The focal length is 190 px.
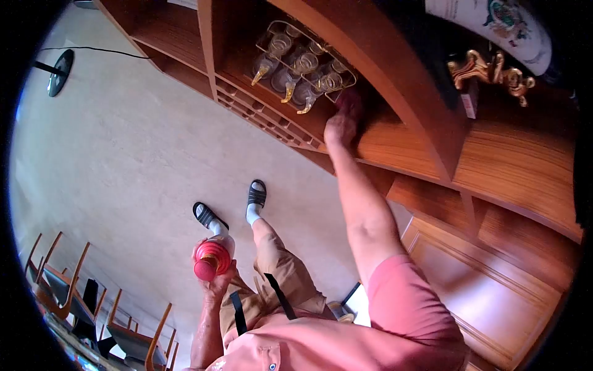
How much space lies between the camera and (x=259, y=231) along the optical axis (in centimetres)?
87.4

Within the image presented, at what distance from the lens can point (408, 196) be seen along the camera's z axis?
685 mm

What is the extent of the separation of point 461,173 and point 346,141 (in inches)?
11.95

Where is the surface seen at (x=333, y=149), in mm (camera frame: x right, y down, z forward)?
(80, -75, 445)

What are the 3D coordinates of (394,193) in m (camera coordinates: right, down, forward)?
(0.408, 0.057, 0.750)

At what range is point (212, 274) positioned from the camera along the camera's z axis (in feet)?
0.94

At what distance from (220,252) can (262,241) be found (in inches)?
15.16

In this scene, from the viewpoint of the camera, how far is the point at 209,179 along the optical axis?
988 mm

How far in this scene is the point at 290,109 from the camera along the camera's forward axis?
461mm

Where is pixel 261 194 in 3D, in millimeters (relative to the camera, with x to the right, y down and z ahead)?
(-225, 79, 1095)

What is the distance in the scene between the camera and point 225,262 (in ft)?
1.17

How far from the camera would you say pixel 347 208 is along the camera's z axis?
0.35 metres

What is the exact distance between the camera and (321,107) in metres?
0.50

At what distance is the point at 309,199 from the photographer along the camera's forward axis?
131.4cm

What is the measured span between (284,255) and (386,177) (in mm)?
568
